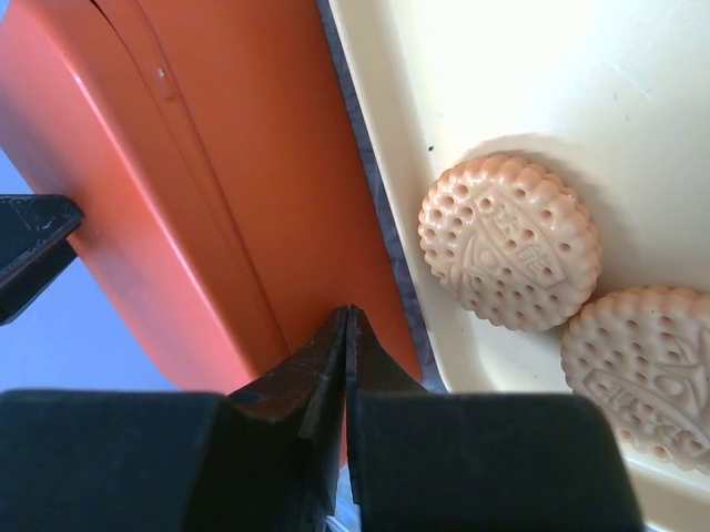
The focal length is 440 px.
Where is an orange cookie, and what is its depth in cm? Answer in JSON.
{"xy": [508, 235], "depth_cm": 10.5}
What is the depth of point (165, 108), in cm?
9.6
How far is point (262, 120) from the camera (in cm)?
11.2
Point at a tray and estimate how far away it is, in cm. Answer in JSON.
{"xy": [590, 88], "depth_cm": 8.7}
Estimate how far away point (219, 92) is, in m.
0.103
